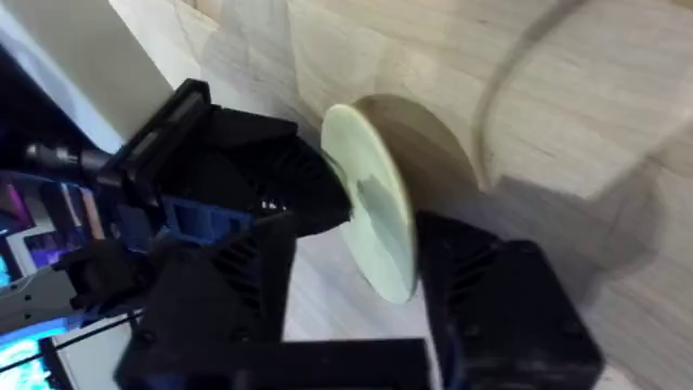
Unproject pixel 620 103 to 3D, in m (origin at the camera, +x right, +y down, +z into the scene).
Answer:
(0.095, -0.030, 0.139)

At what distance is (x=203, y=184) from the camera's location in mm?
217

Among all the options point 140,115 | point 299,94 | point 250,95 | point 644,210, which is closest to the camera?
point 644,210

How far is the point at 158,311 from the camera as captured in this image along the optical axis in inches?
4.94

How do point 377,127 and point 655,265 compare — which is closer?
point 655,265

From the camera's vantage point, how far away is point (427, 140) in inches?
8.09

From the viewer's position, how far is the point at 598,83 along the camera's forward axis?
0.466ft

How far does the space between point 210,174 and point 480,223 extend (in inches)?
5.82

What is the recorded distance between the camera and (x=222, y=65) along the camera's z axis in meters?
0.33

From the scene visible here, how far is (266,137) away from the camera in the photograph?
250 mm

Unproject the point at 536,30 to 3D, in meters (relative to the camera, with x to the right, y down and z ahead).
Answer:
(0.071, -0.060, 0.151)

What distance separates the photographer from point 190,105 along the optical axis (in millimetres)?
244

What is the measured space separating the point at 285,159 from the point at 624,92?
6.95 inches

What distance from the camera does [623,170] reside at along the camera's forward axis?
0.479 feet

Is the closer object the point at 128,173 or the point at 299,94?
the point at 128,173

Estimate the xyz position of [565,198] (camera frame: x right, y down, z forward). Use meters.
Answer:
(0.089, 0.004, 0.164)

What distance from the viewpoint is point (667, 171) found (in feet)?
0.45

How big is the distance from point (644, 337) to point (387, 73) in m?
0.17

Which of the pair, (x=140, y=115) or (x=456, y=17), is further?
(x=140, y=115)

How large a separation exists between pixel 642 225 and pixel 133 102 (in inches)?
9.61

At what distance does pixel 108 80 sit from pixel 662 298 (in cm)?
26.6

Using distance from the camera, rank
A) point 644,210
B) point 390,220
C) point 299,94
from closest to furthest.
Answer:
point 644,210 → point 390,220 → point 299,94

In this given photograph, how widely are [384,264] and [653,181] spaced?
0.13m
